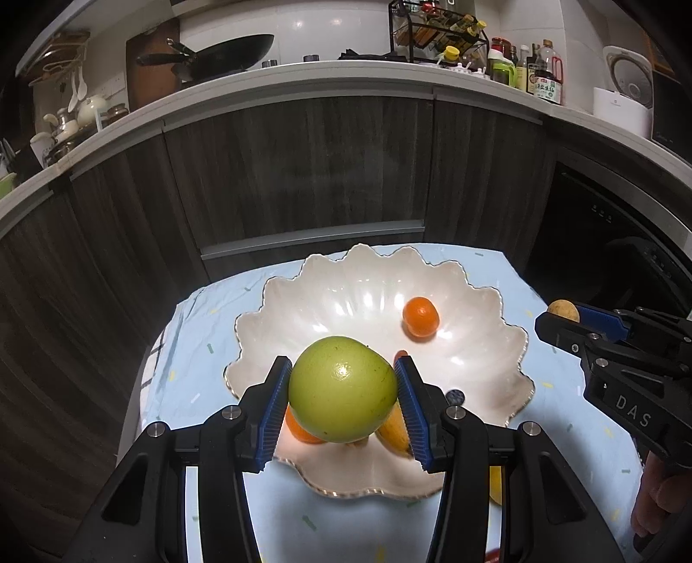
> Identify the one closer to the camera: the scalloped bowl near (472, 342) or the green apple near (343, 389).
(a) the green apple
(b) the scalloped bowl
a
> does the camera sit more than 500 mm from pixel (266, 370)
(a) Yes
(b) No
b
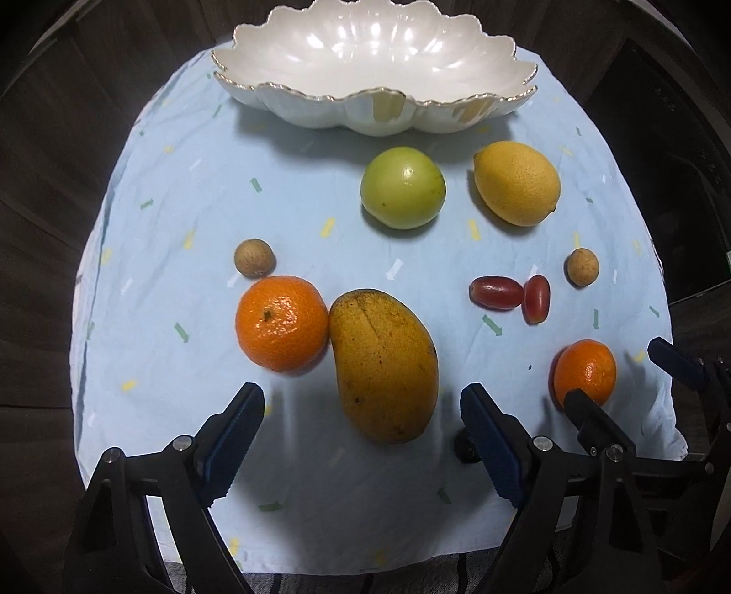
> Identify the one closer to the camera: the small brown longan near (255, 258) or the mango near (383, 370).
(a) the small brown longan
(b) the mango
b
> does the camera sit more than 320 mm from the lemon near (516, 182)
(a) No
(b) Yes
a
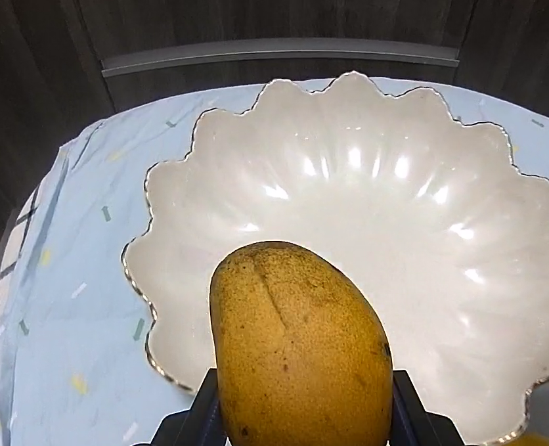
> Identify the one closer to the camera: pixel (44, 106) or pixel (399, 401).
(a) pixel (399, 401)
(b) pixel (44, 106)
a
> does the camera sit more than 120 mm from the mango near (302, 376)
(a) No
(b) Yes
a
